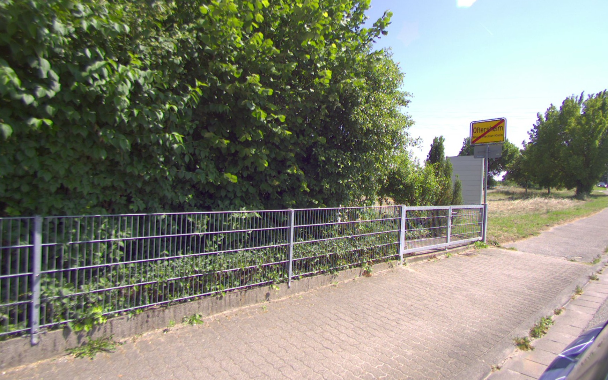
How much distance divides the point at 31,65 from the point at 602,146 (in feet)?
186

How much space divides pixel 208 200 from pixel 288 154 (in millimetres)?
1261

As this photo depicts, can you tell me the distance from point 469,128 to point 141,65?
33.5 feet

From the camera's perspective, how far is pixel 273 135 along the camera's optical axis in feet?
13.9

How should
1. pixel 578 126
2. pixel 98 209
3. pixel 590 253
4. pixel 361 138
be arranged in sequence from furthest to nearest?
1. pixel 578 126
2. pixel 590 253
3. pixel 361 138
4. pixel 98 209

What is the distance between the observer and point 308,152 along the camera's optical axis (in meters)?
5.24

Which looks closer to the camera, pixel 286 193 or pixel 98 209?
pixel 98 209

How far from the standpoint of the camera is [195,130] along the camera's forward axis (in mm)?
3890

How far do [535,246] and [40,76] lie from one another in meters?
9.58

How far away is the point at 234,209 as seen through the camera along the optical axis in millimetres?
4093

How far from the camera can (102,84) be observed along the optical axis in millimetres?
2377

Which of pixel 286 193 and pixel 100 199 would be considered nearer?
pixel 100 199

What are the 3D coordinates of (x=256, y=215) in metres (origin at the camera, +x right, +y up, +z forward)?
(-0.69, -0.35, 4.95)

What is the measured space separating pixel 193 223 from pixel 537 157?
5467 cm

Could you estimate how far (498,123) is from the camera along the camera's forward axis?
32.2ft

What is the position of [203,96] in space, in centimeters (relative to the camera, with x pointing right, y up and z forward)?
(-99, 88, 336)

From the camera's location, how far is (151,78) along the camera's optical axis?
9.03 ft

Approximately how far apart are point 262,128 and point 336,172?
4.79ft

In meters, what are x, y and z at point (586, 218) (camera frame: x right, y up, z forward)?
(11.97, -1.16, 15.17)

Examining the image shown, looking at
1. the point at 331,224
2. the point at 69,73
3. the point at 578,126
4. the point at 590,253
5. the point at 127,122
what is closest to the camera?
the point at 69,73

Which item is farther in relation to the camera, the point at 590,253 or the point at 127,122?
the point at 590,253

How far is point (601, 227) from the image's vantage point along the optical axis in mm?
12422

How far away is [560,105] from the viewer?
48.0 meters
